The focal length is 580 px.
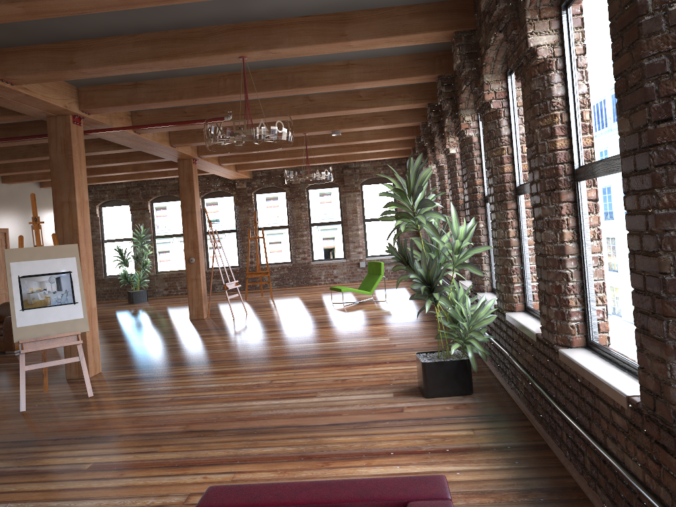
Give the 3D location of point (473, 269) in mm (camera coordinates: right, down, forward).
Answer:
(1101, 350, 4744)

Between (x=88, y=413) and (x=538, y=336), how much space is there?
4012 millimetres

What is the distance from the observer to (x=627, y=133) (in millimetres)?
2280

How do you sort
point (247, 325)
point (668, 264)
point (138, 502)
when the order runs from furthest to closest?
point (247, 325) > point (138, 502) > point (668, 264)

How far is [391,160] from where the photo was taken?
51.5ft

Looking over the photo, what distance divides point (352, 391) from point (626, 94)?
12.6ft

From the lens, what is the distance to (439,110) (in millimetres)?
7978

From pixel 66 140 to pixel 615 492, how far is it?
21.2ft

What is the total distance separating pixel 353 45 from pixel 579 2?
236cm

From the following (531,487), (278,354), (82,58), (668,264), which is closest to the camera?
(668,264)

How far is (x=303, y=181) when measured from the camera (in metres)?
10.0

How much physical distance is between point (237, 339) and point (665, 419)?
707 cm

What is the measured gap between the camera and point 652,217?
6.97 ft

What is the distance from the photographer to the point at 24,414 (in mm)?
5459

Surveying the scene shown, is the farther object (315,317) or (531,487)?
(315,317)

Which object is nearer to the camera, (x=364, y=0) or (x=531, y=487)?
(x=531, y=487)

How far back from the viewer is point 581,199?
11.0 ft

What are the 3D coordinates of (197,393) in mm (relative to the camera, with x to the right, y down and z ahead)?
(-1381, 1639, 5729)

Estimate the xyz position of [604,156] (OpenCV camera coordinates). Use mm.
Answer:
(1383, -362, 3035)

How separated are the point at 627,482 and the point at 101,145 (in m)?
9.30

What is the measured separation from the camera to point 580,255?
341 centimetres

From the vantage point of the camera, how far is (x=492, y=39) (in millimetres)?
4457

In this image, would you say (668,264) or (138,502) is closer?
(668,264)
